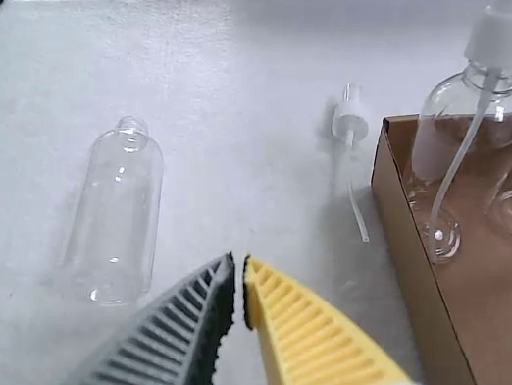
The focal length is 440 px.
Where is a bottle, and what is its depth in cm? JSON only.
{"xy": [111, 249], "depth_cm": 24.1}
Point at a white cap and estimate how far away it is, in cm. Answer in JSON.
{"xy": [507, 31], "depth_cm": 14.6}
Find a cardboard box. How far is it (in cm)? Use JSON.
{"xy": [494, 313], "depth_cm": 21.0}
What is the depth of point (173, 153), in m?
0.291
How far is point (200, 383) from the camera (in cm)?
9.2
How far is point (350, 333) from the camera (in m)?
0.101
